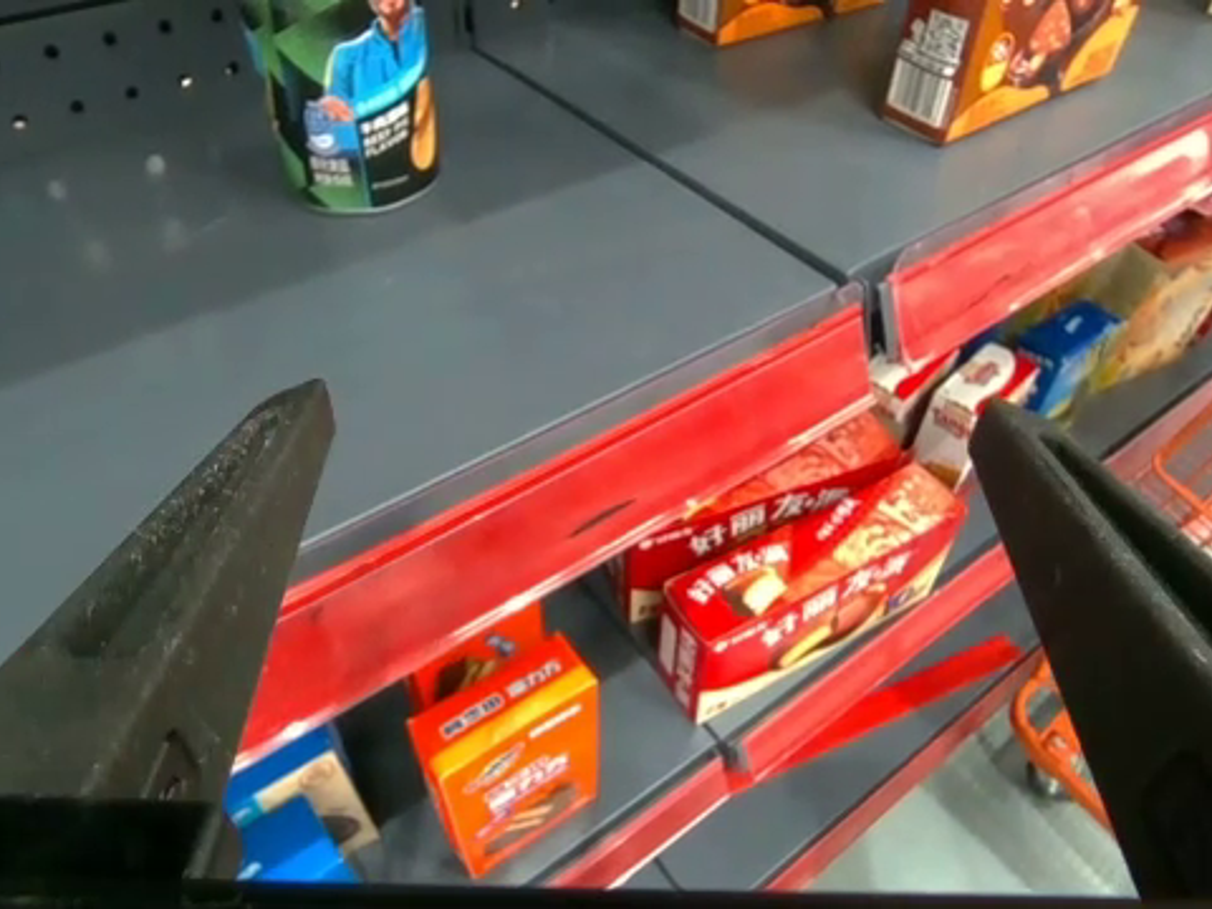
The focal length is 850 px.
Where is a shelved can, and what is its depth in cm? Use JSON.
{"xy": [342, 49], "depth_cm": 30.1}
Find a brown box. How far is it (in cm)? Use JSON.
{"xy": [998, 54], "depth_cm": 36.4}
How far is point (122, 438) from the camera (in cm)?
26.2
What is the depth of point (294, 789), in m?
0.479
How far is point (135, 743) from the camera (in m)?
0.074
